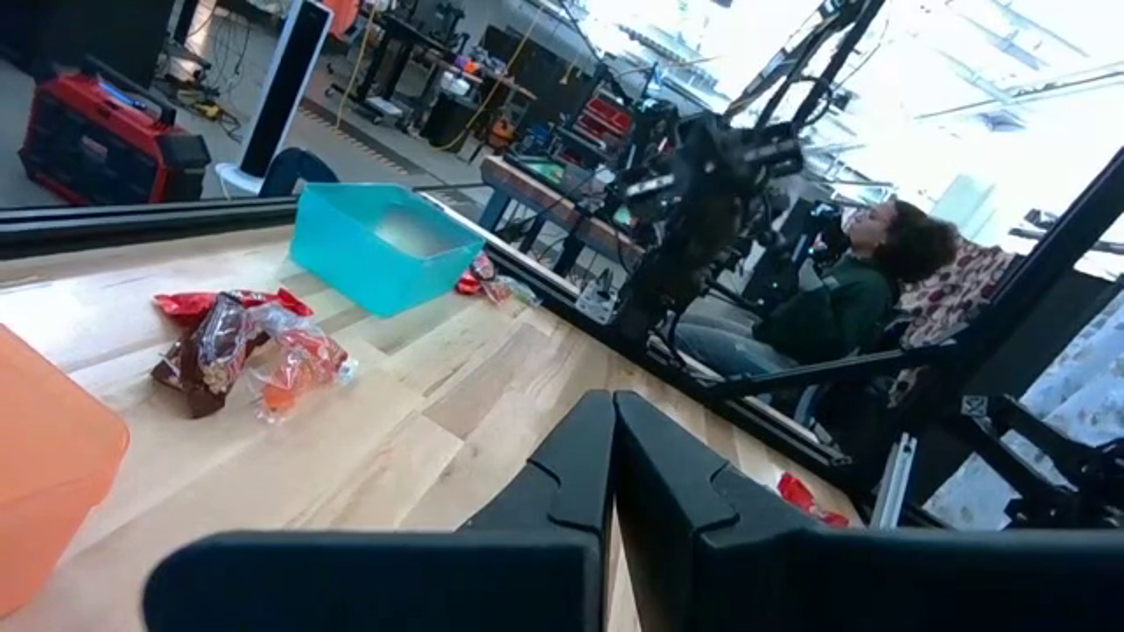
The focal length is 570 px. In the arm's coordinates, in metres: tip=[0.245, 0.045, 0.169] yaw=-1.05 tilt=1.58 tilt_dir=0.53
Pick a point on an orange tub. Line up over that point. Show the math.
Orange tub: pixel (64, 436)
Where the gripper would land: below the image
Offset right in the image: about -0.130 m
Offset up in the image: about 0.059 m
Image right, in the arm's axes = (cos(yaw), sin(yaw)) = (cos(-1.05), sin(-1.05)) = (0.498, -0.867)
Image up, in the arm's axes = (-sin(yaw), cos(yaw)) = (0.867, 0.498)
Move = offset right * image right + offset up * image up = -0.130 * (0.498, -0.867) + 0.059 * (0.867, 0.498) = (-0.014, 0.142) m
New position = tip + move = (0.245, 0.045) + (-0.014, 0.142) = (0.231, 0.187) m
Length of the move = sqrt((-0.014)^2 + 0.142^2) = 0.143 m
Lined up to begin with (within 0.02 m)? 0.143 >= 0.02, so no
